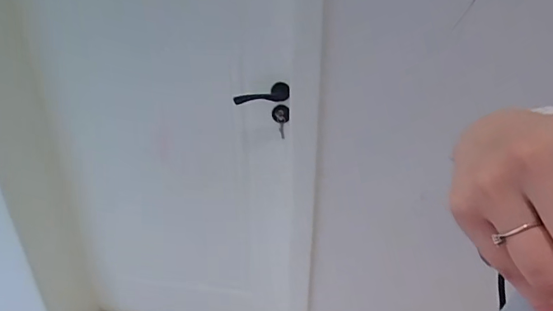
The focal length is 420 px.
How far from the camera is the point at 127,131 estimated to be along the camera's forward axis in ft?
3.487

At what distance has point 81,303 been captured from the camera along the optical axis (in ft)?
4.585

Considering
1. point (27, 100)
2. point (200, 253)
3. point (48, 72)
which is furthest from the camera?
point (200, 253)

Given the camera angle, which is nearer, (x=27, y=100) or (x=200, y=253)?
(x=27, y=100)

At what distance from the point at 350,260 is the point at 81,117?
825mm

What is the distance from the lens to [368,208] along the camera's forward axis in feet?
3.808

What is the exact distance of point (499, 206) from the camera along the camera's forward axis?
0.590 ft

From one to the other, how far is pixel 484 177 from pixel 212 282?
1260 millimetres

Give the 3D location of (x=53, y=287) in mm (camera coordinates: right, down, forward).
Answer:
(-731, 434, 1372)

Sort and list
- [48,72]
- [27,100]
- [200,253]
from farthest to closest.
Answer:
[200,253] > [27,100] > [48,72]

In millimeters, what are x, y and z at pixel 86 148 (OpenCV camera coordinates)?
(-528, -19, 1162)

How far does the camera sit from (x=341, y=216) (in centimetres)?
114.8

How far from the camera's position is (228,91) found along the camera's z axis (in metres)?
0.877

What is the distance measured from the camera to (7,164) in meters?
1.194

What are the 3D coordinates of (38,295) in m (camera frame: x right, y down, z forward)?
(-0.774, 0.456, 1.360)

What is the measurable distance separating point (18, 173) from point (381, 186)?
3.432ft

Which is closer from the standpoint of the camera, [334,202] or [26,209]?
[334,202]

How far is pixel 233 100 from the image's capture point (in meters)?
0.912

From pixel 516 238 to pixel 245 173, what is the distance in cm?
97.6

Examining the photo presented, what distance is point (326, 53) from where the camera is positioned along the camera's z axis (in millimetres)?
825

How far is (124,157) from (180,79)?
1.366 ft

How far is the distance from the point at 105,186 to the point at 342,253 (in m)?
0.719

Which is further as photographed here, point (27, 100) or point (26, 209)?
point (26, 209)
